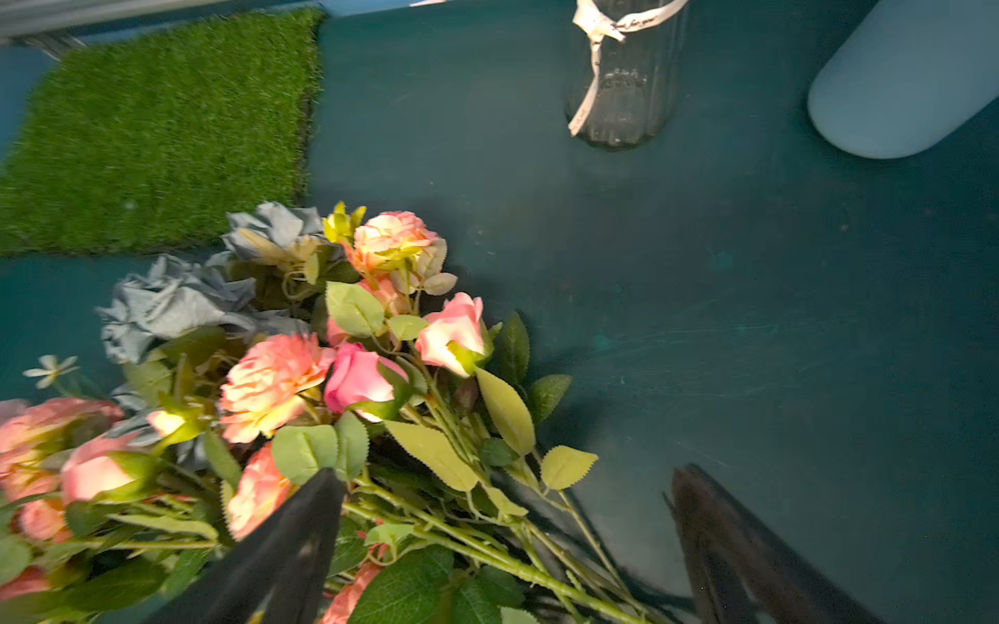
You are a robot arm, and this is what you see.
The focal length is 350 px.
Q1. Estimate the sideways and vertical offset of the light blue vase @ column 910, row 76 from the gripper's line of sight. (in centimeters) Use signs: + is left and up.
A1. -26.0, 10.5

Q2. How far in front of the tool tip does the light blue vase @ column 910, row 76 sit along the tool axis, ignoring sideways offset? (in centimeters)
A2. 20.0

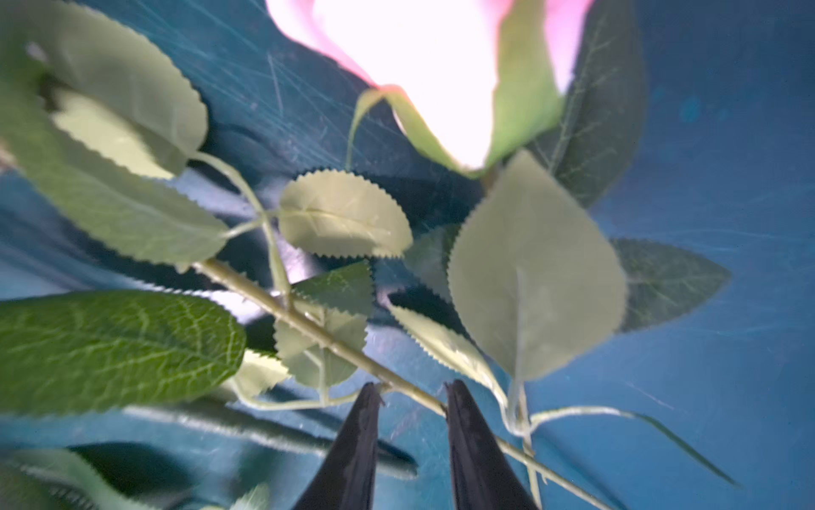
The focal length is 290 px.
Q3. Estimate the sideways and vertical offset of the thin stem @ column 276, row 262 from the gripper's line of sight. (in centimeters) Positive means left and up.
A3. 4.7, 4.1

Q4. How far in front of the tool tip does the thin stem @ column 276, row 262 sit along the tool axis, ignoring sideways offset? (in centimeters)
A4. 1.7

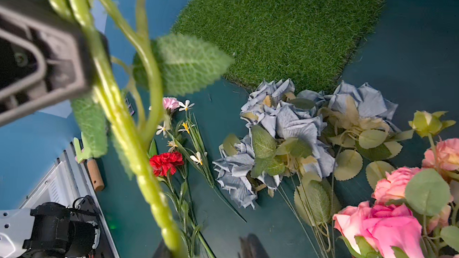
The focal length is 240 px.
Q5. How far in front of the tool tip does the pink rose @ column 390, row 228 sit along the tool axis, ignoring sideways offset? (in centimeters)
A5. 11.7

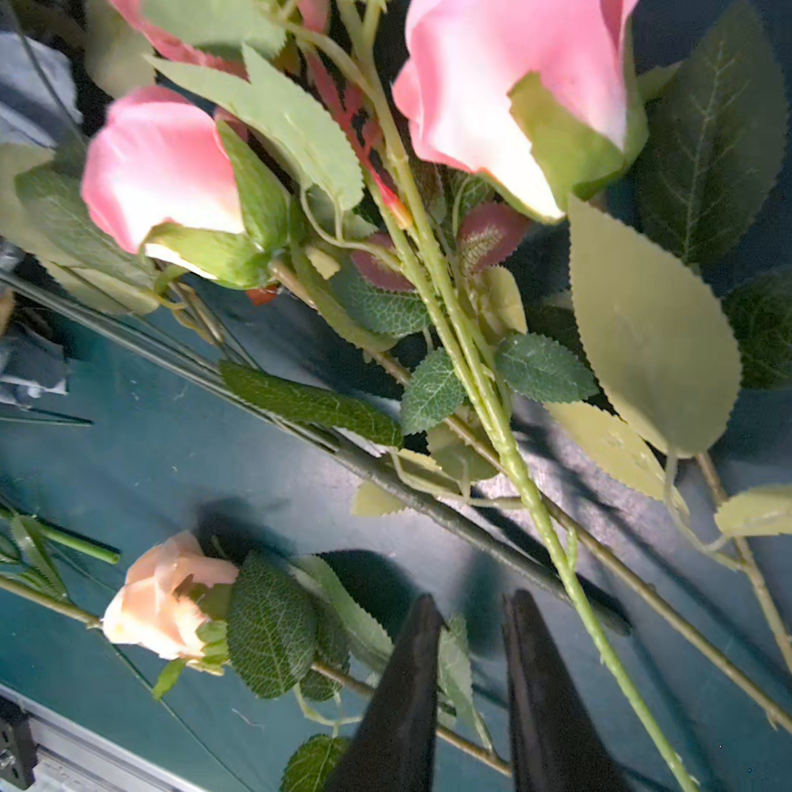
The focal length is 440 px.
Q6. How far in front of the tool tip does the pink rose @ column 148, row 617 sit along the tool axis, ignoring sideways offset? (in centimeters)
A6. 6.0

